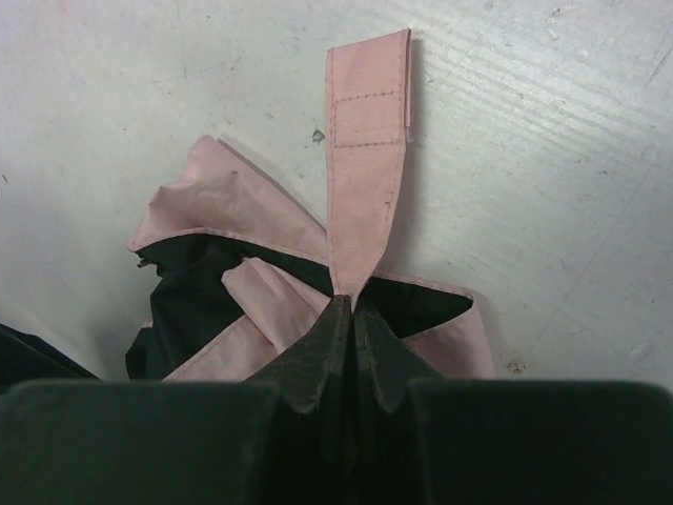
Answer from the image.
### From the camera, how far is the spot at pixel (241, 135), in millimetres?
165 mm

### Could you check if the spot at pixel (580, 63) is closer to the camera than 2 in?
nope

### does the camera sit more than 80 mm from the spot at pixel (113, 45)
yep

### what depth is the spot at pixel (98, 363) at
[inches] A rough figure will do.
9 in

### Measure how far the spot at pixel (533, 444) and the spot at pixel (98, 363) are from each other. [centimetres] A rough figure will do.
24 cm

